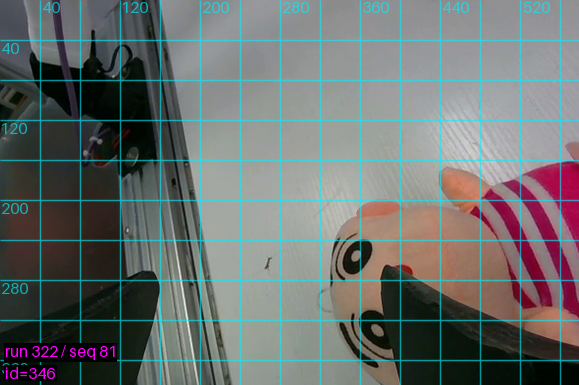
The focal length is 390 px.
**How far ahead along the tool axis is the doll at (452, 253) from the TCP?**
3.1 cm

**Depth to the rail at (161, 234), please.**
46.4 cm

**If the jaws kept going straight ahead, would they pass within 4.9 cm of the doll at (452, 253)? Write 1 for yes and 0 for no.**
0

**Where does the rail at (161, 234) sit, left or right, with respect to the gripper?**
left

